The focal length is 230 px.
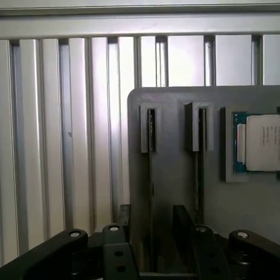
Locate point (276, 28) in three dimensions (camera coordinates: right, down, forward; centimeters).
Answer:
(11.3, -9.2, 19.2)

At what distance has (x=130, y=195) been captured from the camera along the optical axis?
186mm

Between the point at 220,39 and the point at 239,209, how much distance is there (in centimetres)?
14.0

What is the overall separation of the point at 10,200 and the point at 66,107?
0.091m

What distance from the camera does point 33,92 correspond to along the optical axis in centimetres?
18.7

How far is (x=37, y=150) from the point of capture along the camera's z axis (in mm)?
189

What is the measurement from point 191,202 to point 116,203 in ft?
0.200

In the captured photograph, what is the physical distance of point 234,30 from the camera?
0.625ft

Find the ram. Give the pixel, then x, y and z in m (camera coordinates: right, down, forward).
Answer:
(152,134), at (0.009, -0.004, 0.166)

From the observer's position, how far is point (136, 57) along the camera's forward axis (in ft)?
0.623

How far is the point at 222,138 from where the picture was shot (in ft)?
0.599

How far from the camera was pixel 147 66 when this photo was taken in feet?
0.621

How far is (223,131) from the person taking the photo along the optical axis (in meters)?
0.180

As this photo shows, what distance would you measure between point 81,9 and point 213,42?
0.367ft

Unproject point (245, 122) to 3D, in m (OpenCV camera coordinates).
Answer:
(0.078, -0.013, 0.172)
